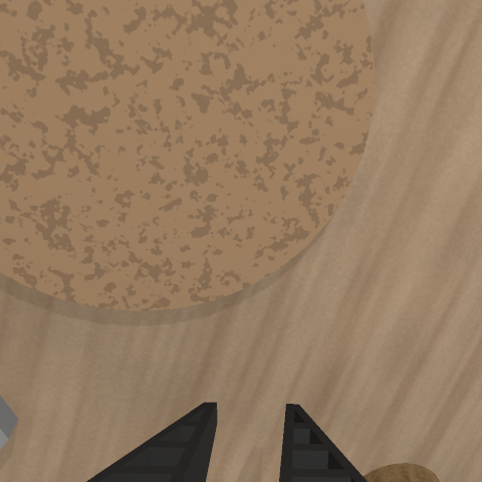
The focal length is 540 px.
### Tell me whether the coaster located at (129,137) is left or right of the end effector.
Left

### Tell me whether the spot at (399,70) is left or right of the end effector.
Right

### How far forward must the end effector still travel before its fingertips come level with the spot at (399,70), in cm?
Approx. 1 cm

